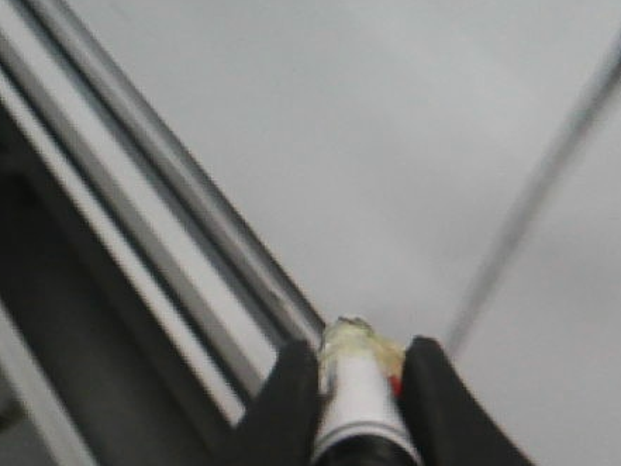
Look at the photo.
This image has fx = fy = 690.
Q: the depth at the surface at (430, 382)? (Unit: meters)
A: Roughly 0.095 meters from the viewpoint.
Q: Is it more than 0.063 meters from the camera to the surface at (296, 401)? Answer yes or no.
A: Yes.
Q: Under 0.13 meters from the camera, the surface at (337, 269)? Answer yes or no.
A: No.
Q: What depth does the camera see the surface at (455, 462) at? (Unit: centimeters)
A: Approximately 7.6 centimeters.
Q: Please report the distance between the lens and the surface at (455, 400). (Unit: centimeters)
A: Somewhere near 9.0 centimeters.
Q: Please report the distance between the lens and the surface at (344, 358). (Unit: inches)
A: It's roughly 5.0 inches from the lens.
